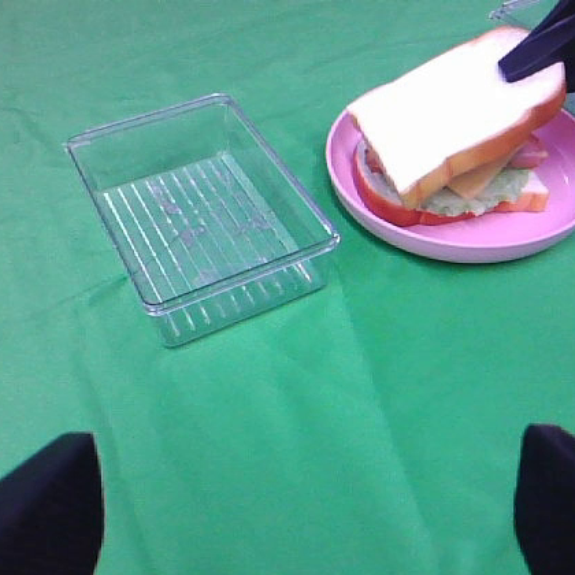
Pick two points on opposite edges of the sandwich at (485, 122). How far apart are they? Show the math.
Physical size ≈ 13.2 cm
Opposite edges: (360, 139), (554, 114)
Apparent size = √((554 − 360)² + (139 − 114)²) = 196 px
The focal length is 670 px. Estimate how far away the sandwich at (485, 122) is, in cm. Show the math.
Distance from the camera = focal length × physical size ÷ apparent size = 670 × 13.2 ÷ 196 = 45.1 cm
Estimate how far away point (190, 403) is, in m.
0.411
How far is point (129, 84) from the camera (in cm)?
64.0
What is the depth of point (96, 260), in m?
0.490
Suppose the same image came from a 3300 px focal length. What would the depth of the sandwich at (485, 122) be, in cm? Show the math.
Distance from the camera = focal length × physical size ÷ apparent size = 3300 × 13.2 ÷ 196 = 222.2 cm
